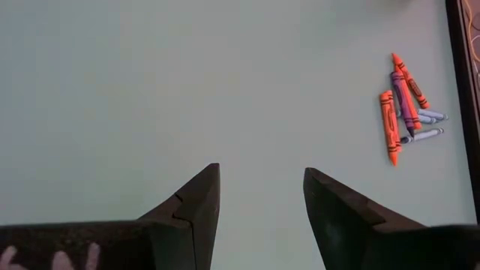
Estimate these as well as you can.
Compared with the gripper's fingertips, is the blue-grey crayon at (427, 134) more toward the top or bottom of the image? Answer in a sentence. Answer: The blue-grey crayon at (427, 134) is nearer the top of the image than the gripper's fingertips.
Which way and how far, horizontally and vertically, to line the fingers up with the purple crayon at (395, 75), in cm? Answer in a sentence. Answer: Depth aside, aligning with the purple crayon at (395, 75) needs a move of 19.5 cm right and 1.8 cm up.
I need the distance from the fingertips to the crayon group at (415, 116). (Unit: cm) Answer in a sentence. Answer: The straight-line distance between the gripper tips and the crayon group at (415, 116) is 29.4 cm.
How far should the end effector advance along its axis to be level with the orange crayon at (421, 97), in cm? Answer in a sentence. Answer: Looking down the gripper's axis, the fingertips are behind the orange crayon at (421, 97) by 24.0 cm.
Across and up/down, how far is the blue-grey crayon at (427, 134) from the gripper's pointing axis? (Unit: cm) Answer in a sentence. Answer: The in-plane displacement from the gripper axis to the blue-grey crayon at (427, 134) amounts to 24.3 cm right and 5.9 cm down.
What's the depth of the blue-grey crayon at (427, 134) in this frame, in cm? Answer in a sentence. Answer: The blue-grey crayon at (427, 134) is at a depth of 33.1 cm.
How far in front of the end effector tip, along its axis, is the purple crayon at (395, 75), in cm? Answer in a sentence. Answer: Along where the gripper points, the separation between its tips and the purple crayon at (395, 75) is 23.7 cm.
